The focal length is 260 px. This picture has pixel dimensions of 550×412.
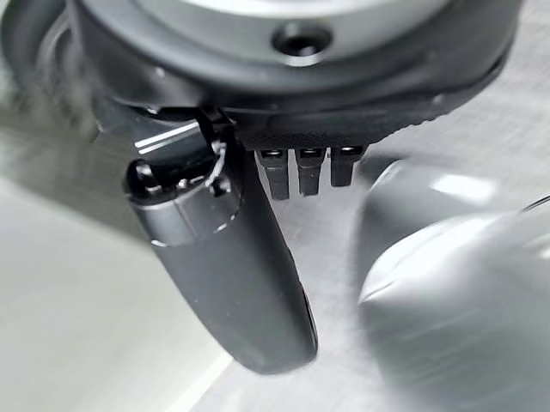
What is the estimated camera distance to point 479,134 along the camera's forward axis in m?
0.519

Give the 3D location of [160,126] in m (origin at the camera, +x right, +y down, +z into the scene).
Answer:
(-0.027, -0.021, 0.061)

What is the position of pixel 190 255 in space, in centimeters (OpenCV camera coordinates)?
(-2.4, 1.1, 7.2)

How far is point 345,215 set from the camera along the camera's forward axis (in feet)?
1.923

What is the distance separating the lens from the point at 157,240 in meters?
0.069

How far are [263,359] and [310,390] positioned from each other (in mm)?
693

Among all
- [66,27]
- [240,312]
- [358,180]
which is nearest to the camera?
[240,312]

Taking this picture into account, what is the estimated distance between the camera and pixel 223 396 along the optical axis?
75.0cm

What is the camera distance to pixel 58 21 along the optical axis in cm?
14.0

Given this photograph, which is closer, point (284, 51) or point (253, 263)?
point (284, 51)

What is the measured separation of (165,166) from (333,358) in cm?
69.7

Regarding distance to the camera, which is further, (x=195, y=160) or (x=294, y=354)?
(x=294, y=354)

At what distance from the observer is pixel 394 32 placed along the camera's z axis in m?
0.045

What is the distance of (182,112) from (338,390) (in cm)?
76.0

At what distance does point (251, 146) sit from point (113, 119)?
0.038 metres

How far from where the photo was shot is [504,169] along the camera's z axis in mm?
507

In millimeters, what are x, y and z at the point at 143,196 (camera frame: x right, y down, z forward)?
(-33, -5, 65)

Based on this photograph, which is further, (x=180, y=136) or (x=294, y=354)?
(x=294, y=354)

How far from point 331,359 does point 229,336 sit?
2.108 feet

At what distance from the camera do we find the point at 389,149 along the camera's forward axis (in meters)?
0.550

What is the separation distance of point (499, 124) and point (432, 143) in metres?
0.125

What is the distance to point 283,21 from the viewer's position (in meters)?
0.044

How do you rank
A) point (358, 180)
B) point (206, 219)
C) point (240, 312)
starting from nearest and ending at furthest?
point (206, 219), point (240, 312), point (358, 180)
